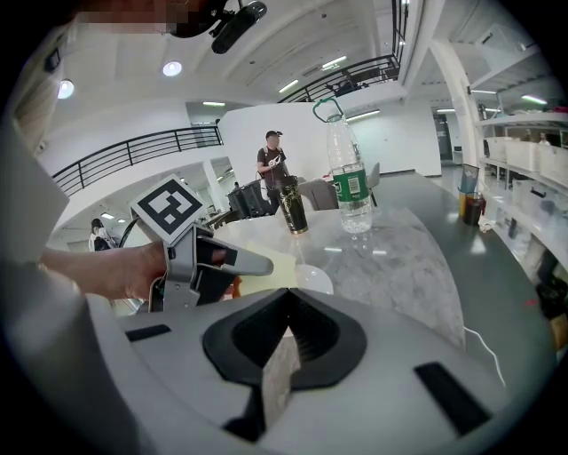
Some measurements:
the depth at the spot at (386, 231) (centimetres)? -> Looks like 30.0cm.
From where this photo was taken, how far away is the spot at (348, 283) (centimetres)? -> Close to 20.9cm.
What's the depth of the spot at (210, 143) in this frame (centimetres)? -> It's about 376.5cm away.
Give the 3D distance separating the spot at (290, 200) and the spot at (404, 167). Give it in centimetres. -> roughly 493.0cm
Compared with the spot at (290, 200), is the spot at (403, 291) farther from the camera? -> no
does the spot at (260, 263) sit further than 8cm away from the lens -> yes
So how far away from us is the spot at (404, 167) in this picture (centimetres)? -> I'd estimate 322.5cm.
